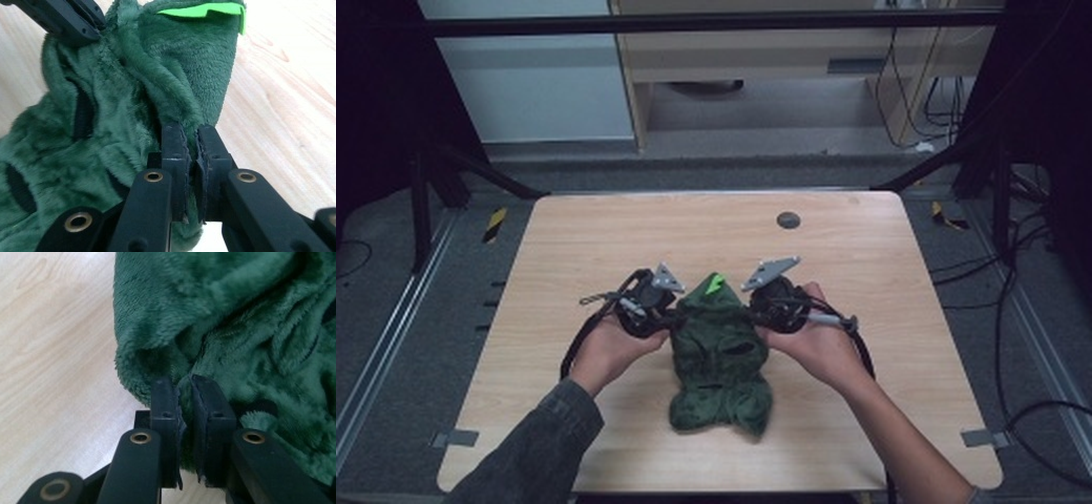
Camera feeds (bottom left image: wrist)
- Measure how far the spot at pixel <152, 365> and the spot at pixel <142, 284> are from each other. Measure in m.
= 0.030
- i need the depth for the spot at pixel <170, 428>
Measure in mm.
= 77
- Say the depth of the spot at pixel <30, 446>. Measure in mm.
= 170
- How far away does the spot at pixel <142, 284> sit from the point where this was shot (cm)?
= 9.5
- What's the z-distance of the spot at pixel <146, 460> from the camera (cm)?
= 6.3
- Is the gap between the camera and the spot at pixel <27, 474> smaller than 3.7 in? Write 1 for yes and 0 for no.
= 0
